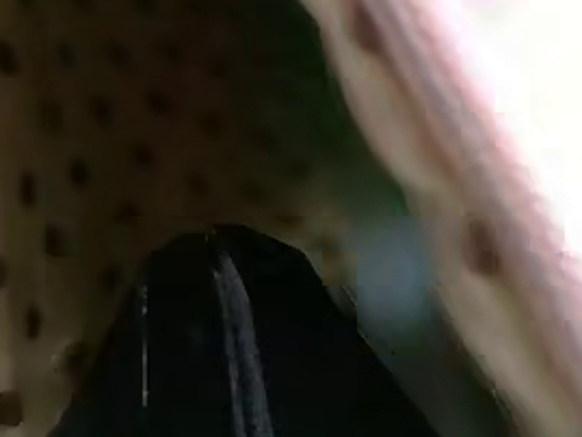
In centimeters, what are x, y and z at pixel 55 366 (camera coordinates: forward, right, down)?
(8.8, -2.5, 1.6)

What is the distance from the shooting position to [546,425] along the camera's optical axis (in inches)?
2.74

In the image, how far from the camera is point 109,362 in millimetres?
69

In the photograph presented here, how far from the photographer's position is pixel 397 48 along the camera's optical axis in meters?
0.07

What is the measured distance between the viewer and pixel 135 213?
0.321 ft

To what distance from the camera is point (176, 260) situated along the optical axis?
0.07 metres

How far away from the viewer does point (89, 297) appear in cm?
9.3

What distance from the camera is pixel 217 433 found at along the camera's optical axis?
2.46 inches

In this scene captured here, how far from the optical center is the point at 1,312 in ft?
0.27

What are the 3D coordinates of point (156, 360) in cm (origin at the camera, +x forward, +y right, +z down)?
(6.7, -1.1, 1.1)

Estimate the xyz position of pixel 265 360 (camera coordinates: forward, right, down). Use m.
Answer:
(0.067, -0.002, 0.011)

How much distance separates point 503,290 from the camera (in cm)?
7.0
